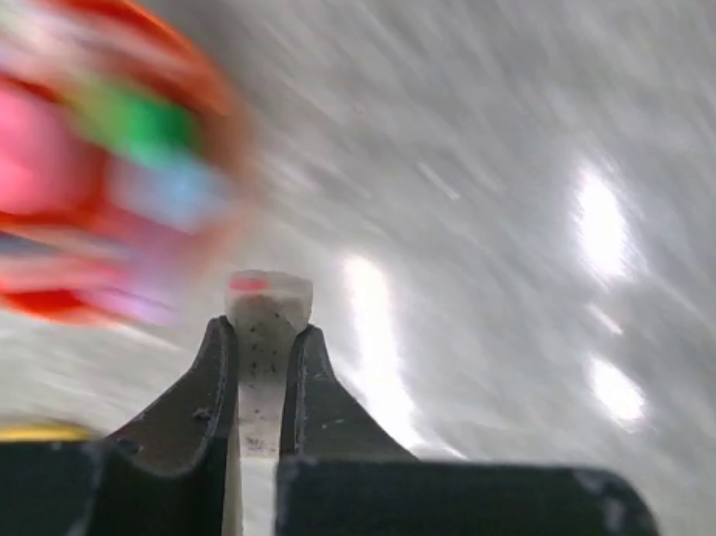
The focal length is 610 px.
**Question:** Has the point at x=135, y=151 got more than 100 millimetres of space between it and the camera? Reply YES or NO.
**Answer:** YES

**Question:** Compute the depth of the point at x=428, y=25 in camera coordinates.
**Answer:** 329 millimetres

**Question:** please estimate depth for the point at x=662, y=278
**Answer:** 339 millimetres

**Question:** Tell me how far into the scene the point at x=279, y=127 sits, measured from the camera.
**Answer:** 347 millimetres

**Question:** What depth does the camera see the point at x=577, y=462 at?
**Answer:** 362 millimetres

**Question:** The point at x=709, y=24 is how far from the camera?
**Answer:** 315 millimetres

**Question:** In this image, is the point at x=382, y=200 over 240 millimetres away from the camera? Reply YES or NO.
**Answer:** YES

